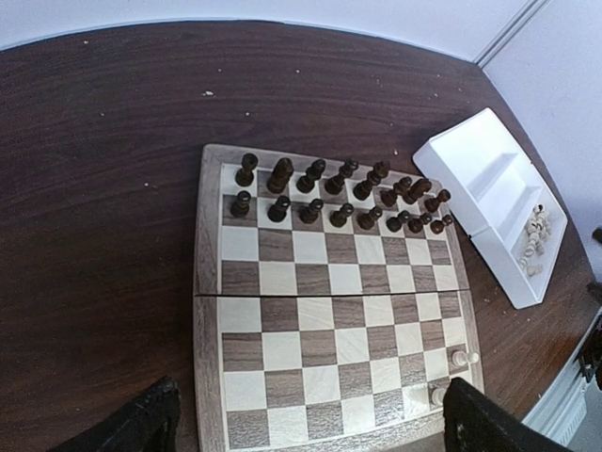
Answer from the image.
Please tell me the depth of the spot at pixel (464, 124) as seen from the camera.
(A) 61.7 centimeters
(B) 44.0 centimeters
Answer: (B) 44.0 centimeters
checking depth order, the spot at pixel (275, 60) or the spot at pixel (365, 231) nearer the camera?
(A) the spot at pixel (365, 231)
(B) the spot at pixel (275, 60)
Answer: (A) the spot at pixel (365, 231)
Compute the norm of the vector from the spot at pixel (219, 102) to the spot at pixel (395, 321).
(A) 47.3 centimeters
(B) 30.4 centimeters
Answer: (B) 30.4 centimeters
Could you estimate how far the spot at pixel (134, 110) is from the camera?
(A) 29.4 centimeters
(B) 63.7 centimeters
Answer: (A) 29.4 centimeters
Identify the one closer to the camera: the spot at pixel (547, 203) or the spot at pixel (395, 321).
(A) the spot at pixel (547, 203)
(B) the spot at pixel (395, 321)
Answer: (B) the spot at pixel (395, 321)
